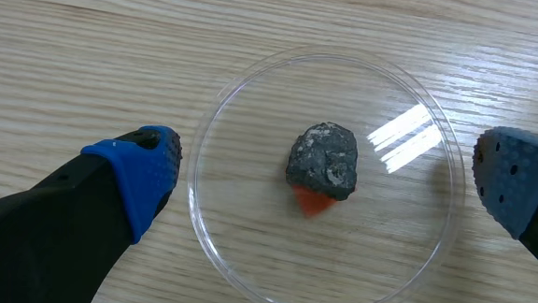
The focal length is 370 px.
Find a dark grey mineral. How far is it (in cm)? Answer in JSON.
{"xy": [323, 159], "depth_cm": 12.0}
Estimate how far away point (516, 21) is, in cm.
14.5
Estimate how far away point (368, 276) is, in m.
0.125
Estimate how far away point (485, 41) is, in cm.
14.4
